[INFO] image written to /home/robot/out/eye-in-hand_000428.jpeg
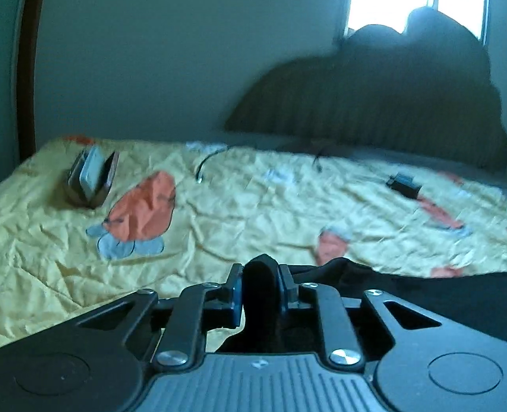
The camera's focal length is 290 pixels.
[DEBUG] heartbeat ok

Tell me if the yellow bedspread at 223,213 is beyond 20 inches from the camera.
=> No.
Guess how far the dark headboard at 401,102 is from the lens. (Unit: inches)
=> 45.1 inches.
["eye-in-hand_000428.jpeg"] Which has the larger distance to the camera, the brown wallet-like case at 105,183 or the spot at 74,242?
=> The brown wallet-like case at 105,183.
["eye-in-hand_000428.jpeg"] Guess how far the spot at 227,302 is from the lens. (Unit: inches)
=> 3.8 inches.
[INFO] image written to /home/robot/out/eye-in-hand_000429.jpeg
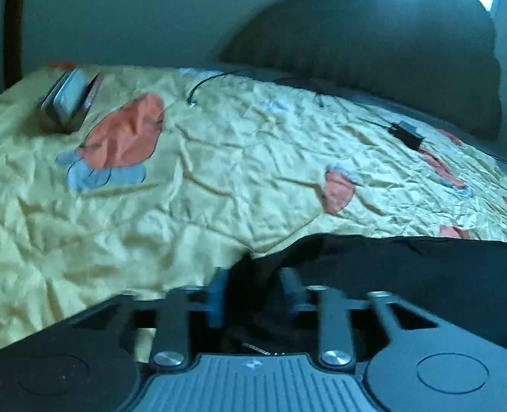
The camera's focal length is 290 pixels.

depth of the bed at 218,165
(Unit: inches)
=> 11.6 inches.
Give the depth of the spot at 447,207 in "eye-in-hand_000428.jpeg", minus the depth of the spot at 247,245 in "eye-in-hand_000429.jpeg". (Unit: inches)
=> 14.9 inches.
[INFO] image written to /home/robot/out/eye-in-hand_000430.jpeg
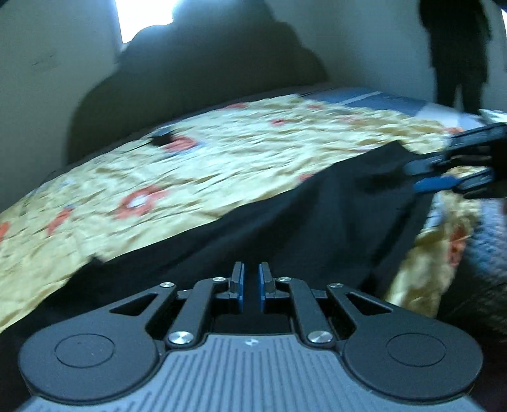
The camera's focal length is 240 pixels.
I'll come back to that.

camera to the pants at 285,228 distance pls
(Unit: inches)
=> 9.8 inches.
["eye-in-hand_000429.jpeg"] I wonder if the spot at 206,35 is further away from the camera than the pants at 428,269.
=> Yes.
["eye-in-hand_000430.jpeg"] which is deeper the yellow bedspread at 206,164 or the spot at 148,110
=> The spot at 148,110.
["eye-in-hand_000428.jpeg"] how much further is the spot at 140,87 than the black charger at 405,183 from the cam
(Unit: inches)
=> 10.2 inches.
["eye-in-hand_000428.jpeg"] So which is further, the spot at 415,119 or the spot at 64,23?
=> The spot at 415,119.
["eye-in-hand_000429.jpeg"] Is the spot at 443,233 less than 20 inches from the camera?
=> Yes.
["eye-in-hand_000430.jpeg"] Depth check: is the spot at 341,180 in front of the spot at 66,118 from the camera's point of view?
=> Yes.
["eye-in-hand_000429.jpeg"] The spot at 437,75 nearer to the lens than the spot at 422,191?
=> No.
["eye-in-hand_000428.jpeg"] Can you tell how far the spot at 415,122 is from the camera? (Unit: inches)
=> 47.5 inches.
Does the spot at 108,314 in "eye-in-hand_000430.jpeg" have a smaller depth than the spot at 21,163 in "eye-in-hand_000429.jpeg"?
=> Yes.
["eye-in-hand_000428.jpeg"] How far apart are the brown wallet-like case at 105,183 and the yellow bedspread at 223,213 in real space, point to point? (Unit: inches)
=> 6.7 inches.
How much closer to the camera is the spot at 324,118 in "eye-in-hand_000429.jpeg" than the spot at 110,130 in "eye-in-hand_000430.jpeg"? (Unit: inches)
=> 17.4 inches.
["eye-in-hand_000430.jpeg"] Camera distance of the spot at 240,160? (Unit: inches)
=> 17.0 inches.
